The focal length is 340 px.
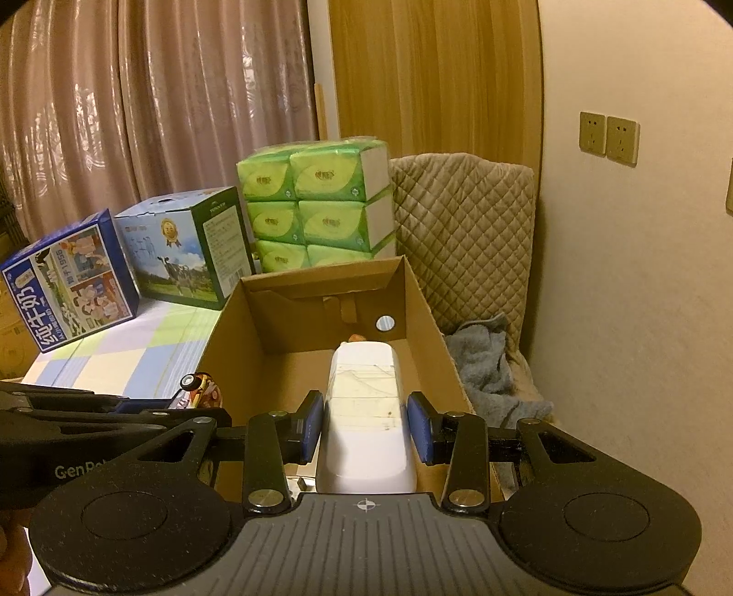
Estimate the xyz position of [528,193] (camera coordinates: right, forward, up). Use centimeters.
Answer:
(37.8, 69.3, 28.7)

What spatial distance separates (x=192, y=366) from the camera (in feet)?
1.549

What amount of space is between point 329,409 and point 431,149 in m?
0.689

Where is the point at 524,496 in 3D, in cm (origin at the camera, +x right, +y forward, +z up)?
(3.1, 5.4, -3.4)

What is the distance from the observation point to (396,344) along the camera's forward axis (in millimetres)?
475

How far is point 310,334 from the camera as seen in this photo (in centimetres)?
46.1

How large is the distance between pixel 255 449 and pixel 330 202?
0.487 meters

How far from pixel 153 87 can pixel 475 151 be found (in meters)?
1.359

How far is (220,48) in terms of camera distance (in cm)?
102.8

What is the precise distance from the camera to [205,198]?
510 mm

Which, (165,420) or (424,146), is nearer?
(165,420)

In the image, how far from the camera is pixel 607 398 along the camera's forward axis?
62.8 centimetres

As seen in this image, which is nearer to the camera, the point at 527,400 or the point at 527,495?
the point at 527,495

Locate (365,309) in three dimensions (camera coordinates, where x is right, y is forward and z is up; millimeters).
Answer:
(1, 448, 11)

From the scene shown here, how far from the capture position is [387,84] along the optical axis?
1.913 feet

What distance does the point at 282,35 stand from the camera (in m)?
1.065

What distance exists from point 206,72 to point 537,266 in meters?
1.479

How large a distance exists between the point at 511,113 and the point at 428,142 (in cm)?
23.1

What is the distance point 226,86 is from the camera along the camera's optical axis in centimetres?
113.6

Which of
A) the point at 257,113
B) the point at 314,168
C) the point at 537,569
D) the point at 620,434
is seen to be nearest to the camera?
the point at 537,569

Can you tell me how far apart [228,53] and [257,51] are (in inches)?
5.24

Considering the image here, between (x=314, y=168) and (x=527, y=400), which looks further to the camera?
(x=527, y=400)

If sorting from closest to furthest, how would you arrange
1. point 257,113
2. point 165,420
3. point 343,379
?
point 165,420 → point 343,379 → point 257,113
